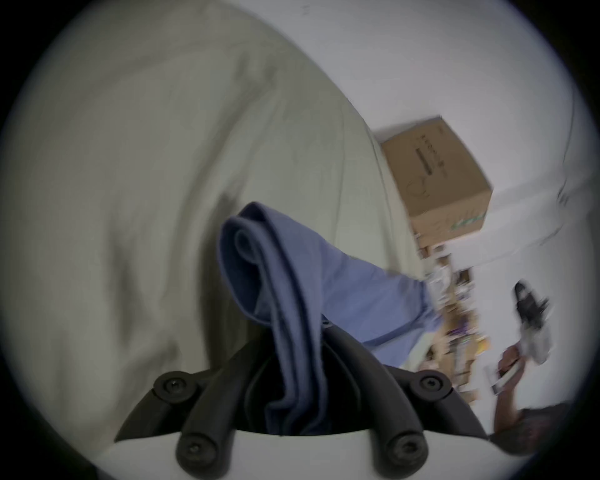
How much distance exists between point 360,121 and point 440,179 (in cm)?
49.0

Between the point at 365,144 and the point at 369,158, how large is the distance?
7.5 cm

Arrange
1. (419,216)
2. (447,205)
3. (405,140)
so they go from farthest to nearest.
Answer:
1. (405,140)
2. (419,216)
3. (447,205)

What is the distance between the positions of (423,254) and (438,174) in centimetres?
43.6

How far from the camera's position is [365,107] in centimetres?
78.6

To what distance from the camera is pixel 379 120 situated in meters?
0.851

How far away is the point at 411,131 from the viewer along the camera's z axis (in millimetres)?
853

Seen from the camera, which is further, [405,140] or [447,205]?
[405,140]

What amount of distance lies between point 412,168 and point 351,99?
51.1cm

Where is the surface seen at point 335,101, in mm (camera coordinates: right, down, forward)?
(99, -398, 398)

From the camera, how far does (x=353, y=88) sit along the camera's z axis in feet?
2.240

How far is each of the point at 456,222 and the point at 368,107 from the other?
81.9 centimetres

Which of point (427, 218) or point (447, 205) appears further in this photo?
point (427, 218)

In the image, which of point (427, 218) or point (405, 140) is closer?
point (427, 218)

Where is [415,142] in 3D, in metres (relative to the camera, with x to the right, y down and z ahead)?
(0.693, -0.590, 0.821)

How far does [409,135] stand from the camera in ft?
2.814

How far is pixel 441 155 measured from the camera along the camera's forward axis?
0.685 meters

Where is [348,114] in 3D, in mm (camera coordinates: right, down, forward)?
(156, -408, 466)

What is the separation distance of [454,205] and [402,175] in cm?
34.0

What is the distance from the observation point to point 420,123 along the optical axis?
799 mm

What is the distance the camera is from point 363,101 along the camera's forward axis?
0.747 metres

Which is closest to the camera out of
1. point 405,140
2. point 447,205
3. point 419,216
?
point 447,205

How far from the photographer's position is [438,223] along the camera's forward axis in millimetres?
776
